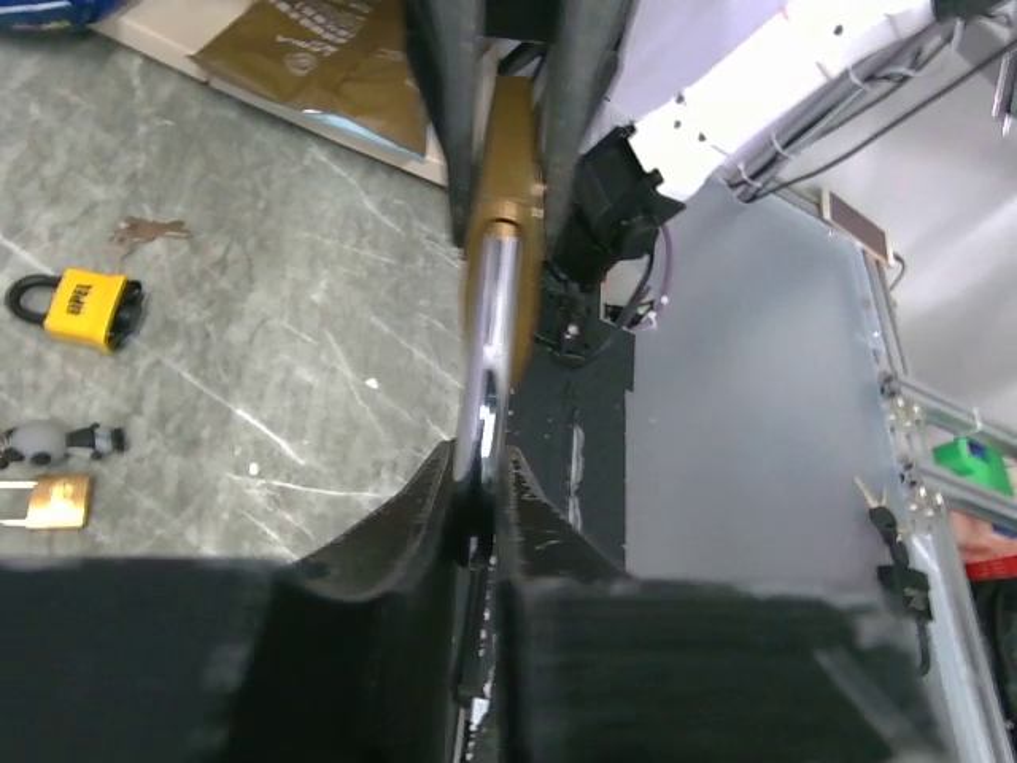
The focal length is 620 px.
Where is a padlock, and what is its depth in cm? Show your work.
Position in the image: (58, 496)
Opposite edges: (46, 476), (46, 528)
Span in the image = 528 − 476 = 52 px
Real span ≈ 2.9 cm
Depth = focal length × real span ÷ span in the image = 620 × 2.9 ÷ 52 = 34.6 cm
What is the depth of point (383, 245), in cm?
52.8
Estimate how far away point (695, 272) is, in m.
0.70
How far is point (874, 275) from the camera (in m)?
0.90
